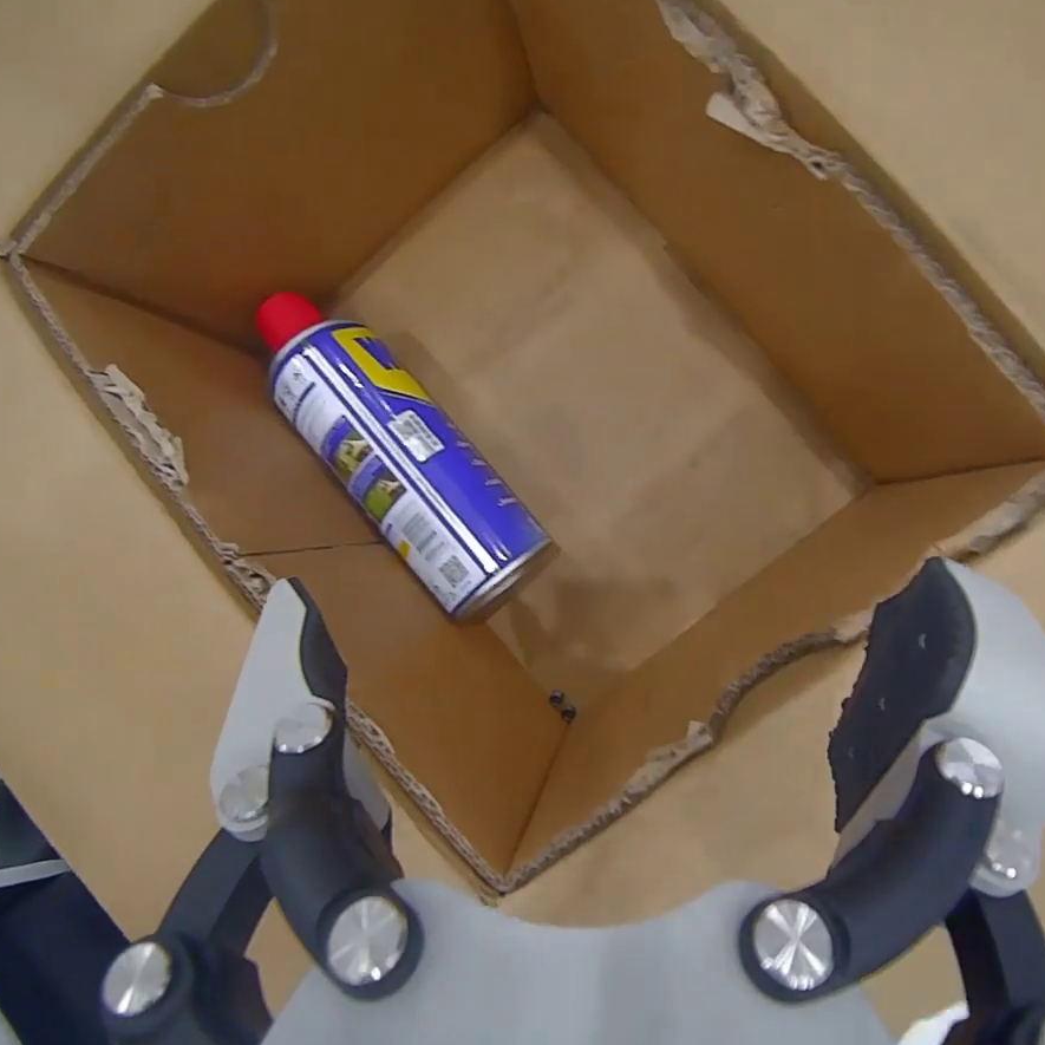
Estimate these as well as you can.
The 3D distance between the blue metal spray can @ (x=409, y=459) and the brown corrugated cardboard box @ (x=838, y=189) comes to 20.5 centimeters.
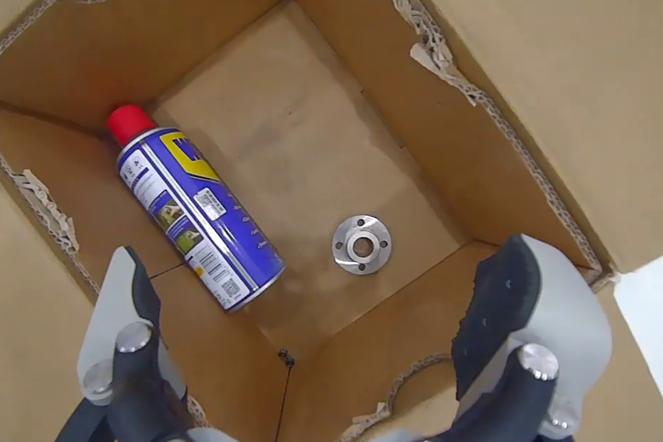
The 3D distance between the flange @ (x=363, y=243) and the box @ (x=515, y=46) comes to 20.5 centimeters.
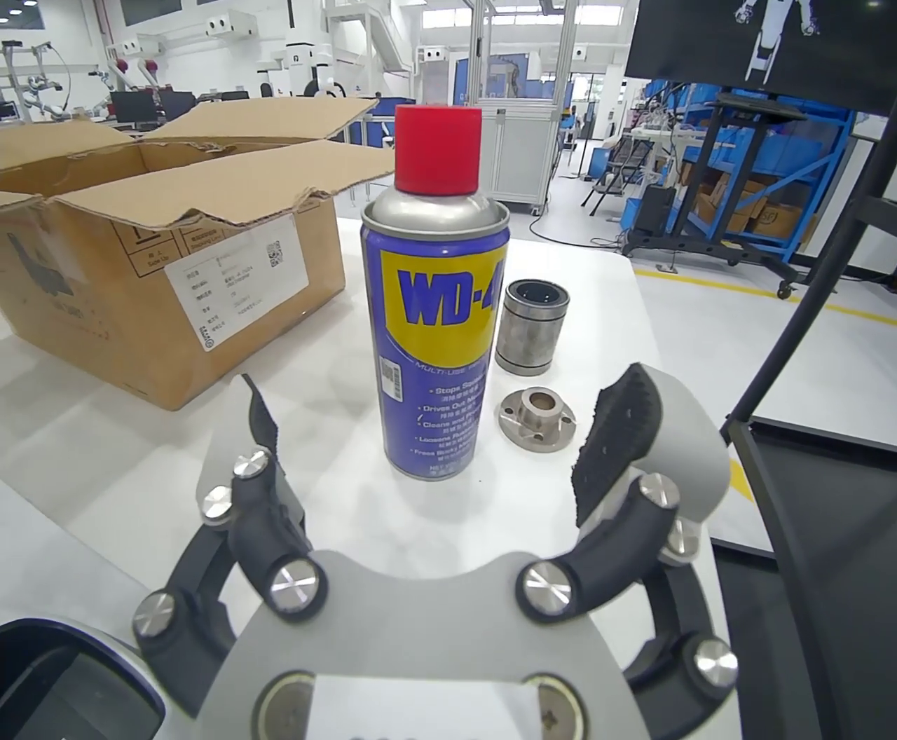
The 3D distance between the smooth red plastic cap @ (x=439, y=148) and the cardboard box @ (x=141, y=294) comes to 21.9 centimeters.
